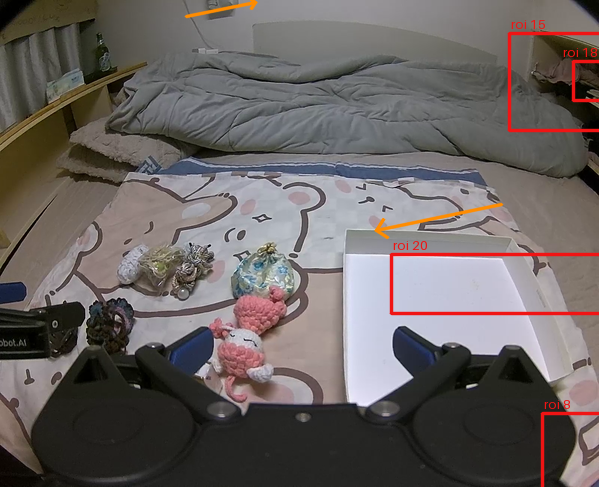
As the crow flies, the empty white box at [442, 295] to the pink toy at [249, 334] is 29 cm.
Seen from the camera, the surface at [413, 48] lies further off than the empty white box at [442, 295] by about 52 cm.
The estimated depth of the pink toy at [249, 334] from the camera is 31 cm.
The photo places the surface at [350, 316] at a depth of 38 cm.
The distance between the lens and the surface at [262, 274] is 40 cm.
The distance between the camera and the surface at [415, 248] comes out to 44 cm.
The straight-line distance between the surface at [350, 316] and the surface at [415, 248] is 17 cm.
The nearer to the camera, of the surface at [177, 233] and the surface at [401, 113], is the surface at [177, 233].
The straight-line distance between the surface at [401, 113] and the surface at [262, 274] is 68 cm.
